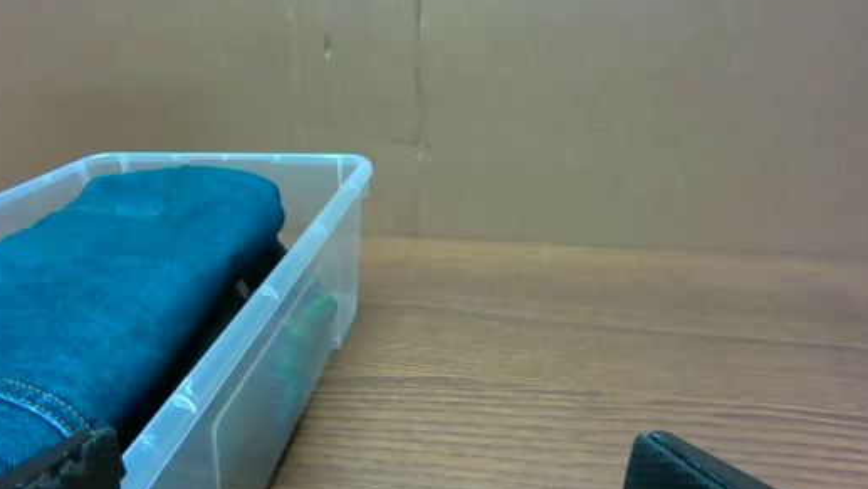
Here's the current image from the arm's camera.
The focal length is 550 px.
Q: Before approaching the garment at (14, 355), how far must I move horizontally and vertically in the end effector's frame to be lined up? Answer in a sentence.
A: You'd move 159 mm to the left and 66 mm down.
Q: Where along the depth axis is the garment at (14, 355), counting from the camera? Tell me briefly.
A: Estimated at 238 mm.
